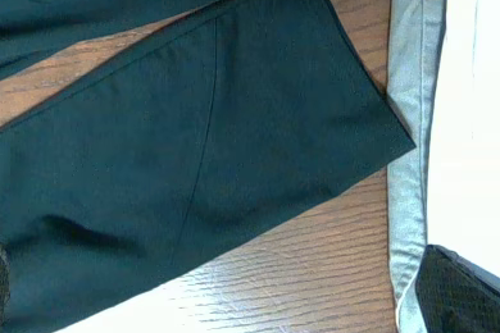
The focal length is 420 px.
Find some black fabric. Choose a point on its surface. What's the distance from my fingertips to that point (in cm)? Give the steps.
Where the fingertips would meet: at (210, 277), depth ≈ 9.5 cm
Black fabric: at (231, 122), depth ≈ 25.1 cm
Ahead = object depth − fingertip depth = 25.1 − 9.5 = 15.6 cm
Right of the fingertips ≈ 1.2 cm
Down from the fingertips ≈ -3.6 cm
Distance = √(ahead² + right² + down²) = √(15.6² + 1.2² + (-3.6)²) = 16.1 cm
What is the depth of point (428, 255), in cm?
9.3
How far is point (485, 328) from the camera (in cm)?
7.3
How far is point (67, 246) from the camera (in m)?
0.259
